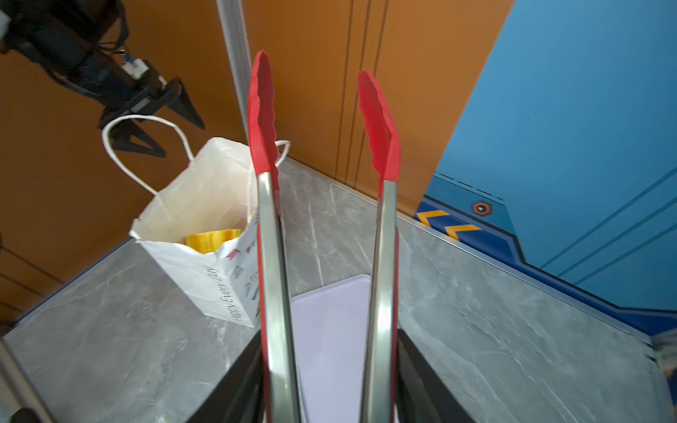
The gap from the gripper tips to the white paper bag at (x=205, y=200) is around 43 cm.
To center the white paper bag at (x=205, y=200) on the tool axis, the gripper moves 24 cm to the left and 10 cm down.
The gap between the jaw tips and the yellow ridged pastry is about 38 cm.
